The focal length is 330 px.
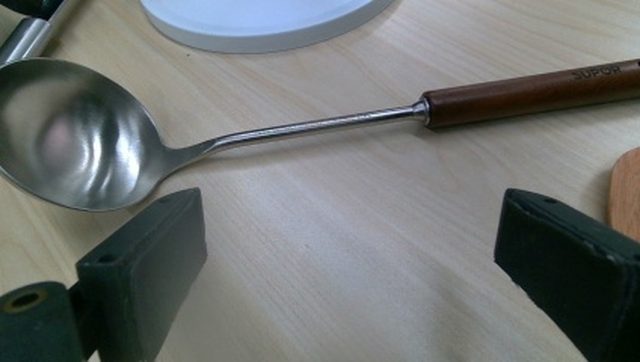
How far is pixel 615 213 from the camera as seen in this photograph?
0.408ft

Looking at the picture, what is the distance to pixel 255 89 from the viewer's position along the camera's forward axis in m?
0.186

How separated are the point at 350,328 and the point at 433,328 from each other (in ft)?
0.097

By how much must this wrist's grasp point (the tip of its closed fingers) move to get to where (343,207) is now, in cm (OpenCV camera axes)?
(0.2, 0.3, 3.1)

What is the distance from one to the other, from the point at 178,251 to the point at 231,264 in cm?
6.0

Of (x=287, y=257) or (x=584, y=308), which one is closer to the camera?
(x=584, y=308)

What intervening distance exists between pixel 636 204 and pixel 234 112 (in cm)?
18.2

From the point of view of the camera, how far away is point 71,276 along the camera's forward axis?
5.40 inches

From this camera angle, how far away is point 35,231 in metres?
0.152

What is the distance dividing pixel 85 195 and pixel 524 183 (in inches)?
7.27

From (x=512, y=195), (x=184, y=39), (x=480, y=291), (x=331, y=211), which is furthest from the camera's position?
(x=184, y=39)

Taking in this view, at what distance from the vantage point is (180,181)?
15.8 cm

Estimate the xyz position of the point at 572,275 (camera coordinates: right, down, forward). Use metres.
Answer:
(0.054, 0.020, 0.069)

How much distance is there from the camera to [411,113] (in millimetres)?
154

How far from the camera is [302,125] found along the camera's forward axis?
0.156 m

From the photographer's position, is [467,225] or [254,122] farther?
[254,122]

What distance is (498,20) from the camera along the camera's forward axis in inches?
7.79

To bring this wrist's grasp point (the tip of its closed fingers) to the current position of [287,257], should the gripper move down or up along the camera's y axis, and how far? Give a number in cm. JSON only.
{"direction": "down", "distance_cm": 2.3}

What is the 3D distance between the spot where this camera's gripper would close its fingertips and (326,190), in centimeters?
3.7

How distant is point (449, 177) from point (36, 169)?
0.547 ft

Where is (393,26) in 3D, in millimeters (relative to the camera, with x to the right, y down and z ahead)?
(46, -97, 203)

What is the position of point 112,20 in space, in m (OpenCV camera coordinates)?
(-0.149, -0.117, 0.235)

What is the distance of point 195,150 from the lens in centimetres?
15.9

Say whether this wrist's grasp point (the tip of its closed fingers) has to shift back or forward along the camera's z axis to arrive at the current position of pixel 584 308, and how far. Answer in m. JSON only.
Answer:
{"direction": "back", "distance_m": 0.046}

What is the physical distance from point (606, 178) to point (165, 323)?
174 millimetres

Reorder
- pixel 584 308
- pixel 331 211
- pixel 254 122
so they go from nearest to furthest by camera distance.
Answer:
pixel 584 308 → pixel 331 211 → pixel 254 122

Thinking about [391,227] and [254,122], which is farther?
[254,122]
